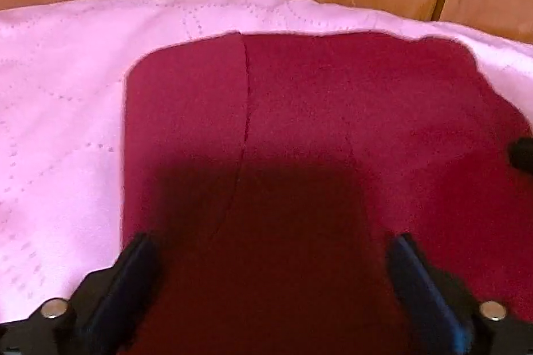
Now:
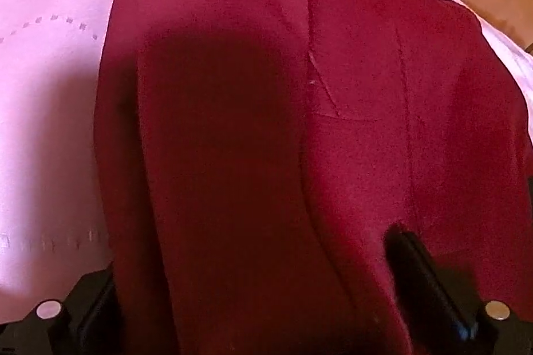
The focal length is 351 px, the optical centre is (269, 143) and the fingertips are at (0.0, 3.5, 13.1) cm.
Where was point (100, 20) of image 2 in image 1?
[120, 143]
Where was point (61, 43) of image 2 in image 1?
[96, 164]
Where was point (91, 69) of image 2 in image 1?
[119, 180]
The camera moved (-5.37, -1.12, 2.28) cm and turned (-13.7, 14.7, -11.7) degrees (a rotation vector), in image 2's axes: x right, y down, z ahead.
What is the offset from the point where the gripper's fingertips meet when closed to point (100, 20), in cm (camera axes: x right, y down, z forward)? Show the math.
Same point in image 1: (120, 143)
Lens distortion: too large to triangulate
Depth ≈ 15.2 cm
Right of the camera ≈ -8.4 cm
Down from the camera ≈ -6.1 cm
Offset = (right, down, depth) − fingertips = (-8.4, -6.1, 15.2) − (0.0, 3.5, 13.1) = (-8.4, -9.6, 2.1) cm
Would closing now pinch that exact spot? no
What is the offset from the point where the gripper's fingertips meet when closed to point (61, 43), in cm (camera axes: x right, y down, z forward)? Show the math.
Same point in image 1: (96, 164)
Lens distortion: too large to triangulate
Depth ≈ 13.6 cm
Right of the camera ≈ -9.6 cm
Down from the camera ≈ -4.6 cm
Offset = (right, down, depth) − fingertips = (-9.6, -4.6, 13.6) − (0.0, 3.5, 13.1) = (-9.6, -8.1, 0.5) cm
Would closing now pinch that exact spot? no
